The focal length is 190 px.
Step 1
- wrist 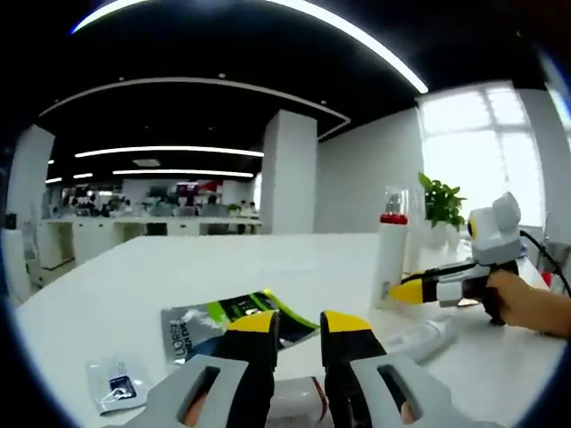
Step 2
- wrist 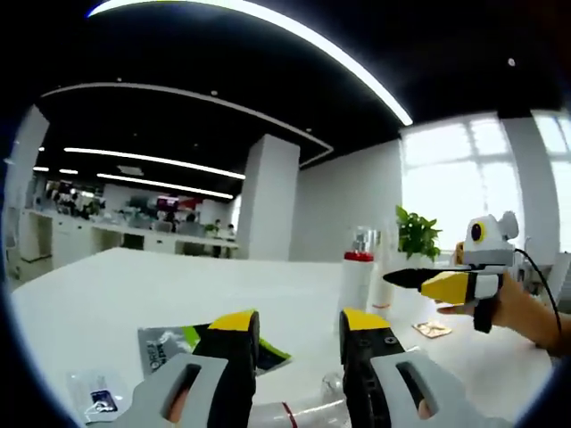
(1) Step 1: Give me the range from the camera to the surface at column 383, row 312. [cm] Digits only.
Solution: 21.4
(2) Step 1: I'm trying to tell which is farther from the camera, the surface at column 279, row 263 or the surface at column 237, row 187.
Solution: surface at column 237, row 187
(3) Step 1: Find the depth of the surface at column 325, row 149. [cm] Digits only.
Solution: 386.6
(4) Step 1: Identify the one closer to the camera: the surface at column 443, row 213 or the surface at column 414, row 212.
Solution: surface at column 414, row 212
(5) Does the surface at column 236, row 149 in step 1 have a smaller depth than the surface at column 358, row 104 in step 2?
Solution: No
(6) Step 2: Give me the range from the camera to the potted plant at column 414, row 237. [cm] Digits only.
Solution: 79.9
